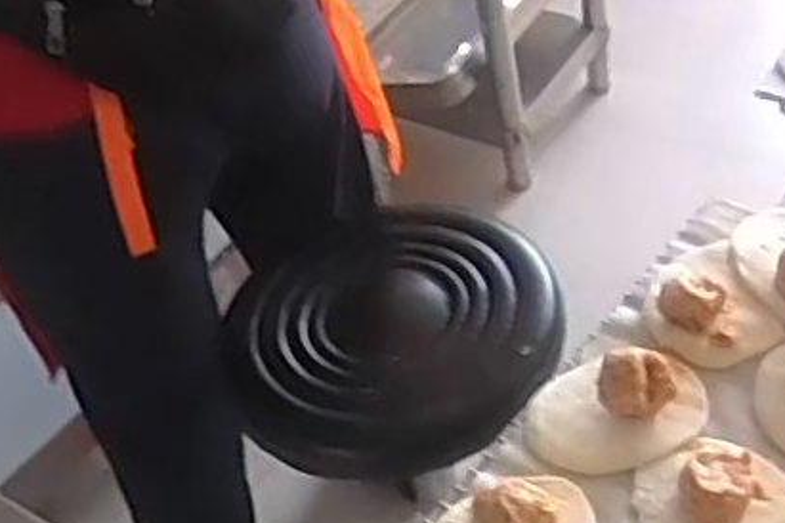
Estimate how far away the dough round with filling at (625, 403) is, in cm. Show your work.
Edge pixels: (532, 457), (694, 372)
Physical span ~ 10.9 cm
Span in pixels = sqrt((694 - 532)**2 + (457 - 372)**2) = 183 px
Focal length ~ 1100 px
Distance from the camera = focal length * physical span / span in pixels = 1100 * 10.9 / 183 = 65.5 cm
